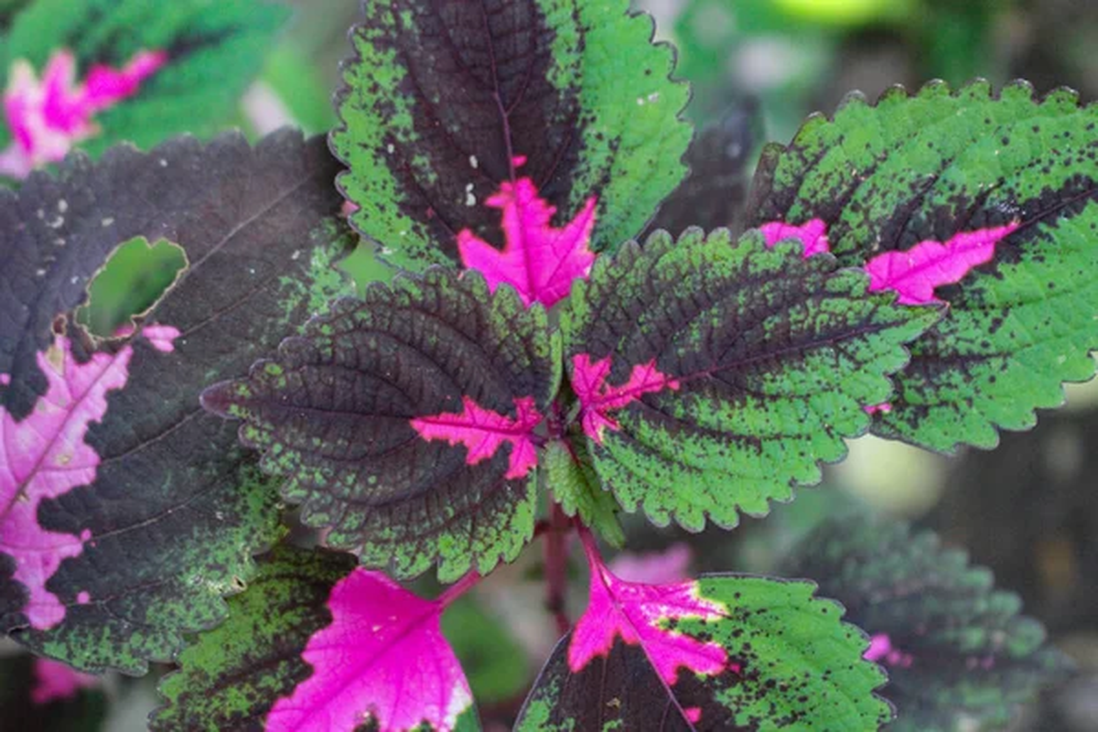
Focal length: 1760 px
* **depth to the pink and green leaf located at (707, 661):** 0.290 meters.
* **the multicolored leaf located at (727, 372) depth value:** 0.282 meters.
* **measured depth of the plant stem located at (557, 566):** 0.343 meters.
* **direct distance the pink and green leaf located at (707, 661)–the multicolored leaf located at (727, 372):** 0.049 meters.
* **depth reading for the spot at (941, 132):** 0.290 meters.
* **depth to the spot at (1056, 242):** 0.289 meters.
